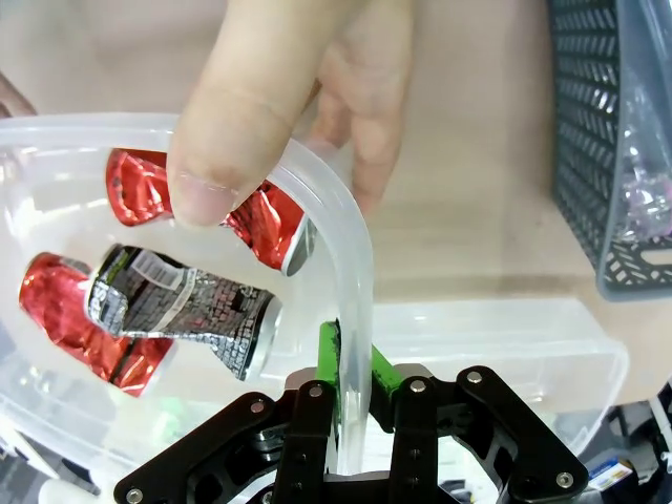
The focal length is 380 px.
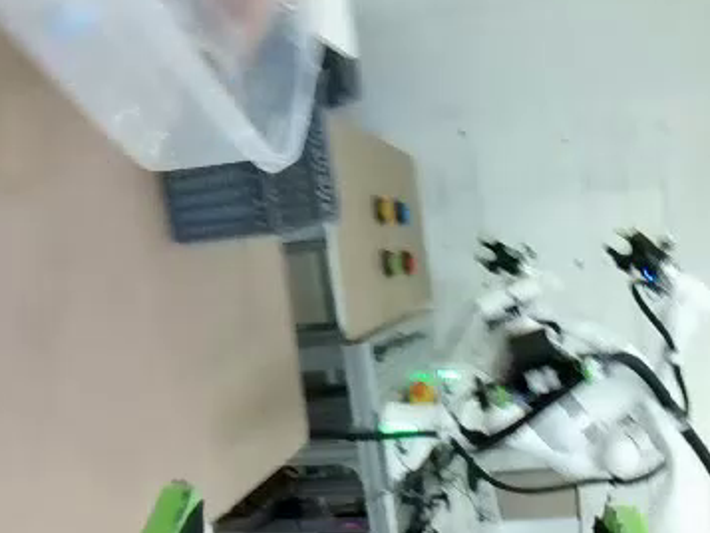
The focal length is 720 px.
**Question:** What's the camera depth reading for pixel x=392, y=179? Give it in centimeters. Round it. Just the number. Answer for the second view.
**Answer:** 266

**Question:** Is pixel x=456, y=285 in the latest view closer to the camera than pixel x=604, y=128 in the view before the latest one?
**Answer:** Nope.

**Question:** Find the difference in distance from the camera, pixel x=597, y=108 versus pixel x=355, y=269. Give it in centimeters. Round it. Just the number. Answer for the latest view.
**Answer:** 152

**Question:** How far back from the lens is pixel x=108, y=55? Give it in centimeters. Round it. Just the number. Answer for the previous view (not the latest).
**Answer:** 29

